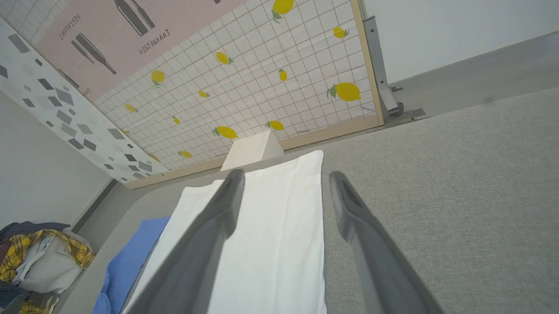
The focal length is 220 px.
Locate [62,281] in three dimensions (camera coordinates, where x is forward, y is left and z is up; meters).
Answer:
(1.078, 1.173, -0.683)

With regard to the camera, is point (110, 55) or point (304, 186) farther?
point (110, 55)

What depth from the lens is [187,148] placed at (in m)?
1.168

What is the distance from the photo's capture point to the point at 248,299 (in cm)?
25.4

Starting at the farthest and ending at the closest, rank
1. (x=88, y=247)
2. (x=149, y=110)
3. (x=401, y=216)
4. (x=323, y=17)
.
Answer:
(x=88, y=247) → (x=149, y=110) → (x=323, y=17) → (x=401, y=216)

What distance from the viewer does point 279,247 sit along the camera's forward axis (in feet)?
0.935

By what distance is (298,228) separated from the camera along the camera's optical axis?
292mm

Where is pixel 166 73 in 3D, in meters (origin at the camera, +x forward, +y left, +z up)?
(0.866, 0.465, 0.334)

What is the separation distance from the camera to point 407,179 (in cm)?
27.5

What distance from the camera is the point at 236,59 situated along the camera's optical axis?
30.83 inches

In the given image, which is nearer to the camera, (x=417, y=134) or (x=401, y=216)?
(x=401, y=216)

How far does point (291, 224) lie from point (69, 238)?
1514mm

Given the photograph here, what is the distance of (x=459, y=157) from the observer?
268mm

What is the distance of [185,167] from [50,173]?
1117 mm

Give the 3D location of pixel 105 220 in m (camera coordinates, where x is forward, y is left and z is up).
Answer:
(1.461, 1.228, -0.461)

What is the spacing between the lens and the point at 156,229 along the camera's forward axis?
0.458 m

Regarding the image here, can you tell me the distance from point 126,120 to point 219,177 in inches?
35.85

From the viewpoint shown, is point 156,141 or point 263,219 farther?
point 156,141

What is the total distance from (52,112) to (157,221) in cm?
125.2

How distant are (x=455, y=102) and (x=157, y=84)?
3.862 ft

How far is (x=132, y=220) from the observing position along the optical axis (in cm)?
55.6

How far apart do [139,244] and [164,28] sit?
0.710 meters

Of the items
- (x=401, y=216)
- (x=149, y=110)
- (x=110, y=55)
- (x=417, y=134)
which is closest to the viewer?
(x=401, y=216)
